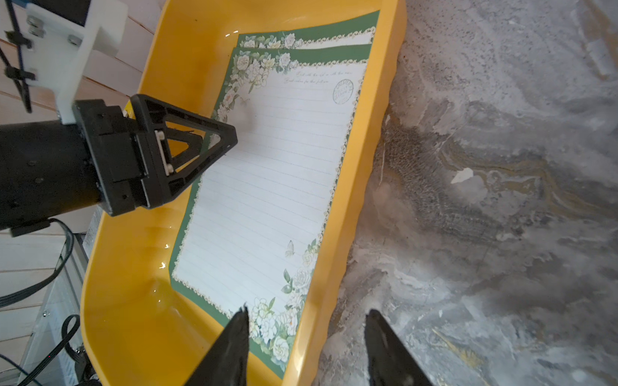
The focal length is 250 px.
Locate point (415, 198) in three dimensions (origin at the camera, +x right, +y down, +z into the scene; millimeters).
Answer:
(71, 3, 167)

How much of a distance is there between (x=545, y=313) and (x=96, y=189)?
0.259 m

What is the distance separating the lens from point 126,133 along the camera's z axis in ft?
0.491

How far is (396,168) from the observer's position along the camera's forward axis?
176 millimetres

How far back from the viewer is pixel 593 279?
0.122 meters

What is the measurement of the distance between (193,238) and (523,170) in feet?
0.917

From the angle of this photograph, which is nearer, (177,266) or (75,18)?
(75,18)

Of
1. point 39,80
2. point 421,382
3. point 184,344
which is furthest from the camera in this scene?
point 184,344

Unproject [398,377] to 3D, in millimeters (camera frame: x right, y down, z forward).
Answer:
(23, 43, 65)

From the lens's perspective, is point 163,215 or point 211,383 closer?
point 211,383

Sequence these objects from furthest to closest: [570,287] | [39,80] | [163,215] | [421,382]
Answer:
[163,215], [39,80], [570,287], [421,382]

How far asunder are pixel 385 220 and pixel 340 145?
64mm

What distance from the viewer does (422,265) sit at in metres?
0.160

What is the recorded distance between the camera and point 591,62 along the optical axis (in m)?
0.131

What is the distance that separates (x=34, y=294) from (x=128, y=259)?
0.416 meters

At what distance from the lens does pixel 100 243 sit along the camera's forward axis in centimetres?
23.6

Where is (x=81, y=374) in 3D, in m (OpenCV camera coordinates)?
(-0.301, 0.223, 0.337)

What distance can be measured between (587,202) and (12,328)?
80.8cm

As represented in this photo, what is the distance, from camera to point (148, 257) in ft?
0.888

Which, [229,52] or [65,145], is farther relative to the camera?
[229,52]

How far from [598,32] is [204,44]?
0.311m

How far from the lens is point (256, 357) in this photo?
0.680 feet

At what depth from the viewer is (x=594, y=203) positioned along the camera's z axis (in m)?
0.124
